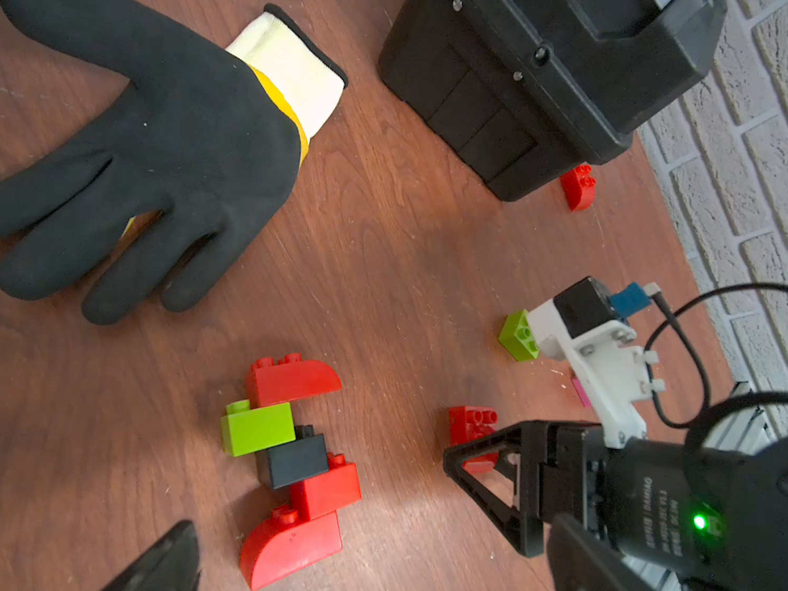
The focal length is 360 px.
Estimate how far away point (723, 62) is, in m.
0.544
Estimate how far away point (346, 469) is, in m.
0.200
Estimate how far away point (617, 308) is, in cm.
20.7
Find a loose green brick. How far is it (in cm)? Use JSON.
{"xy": [518, 336], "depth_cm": 31.8}
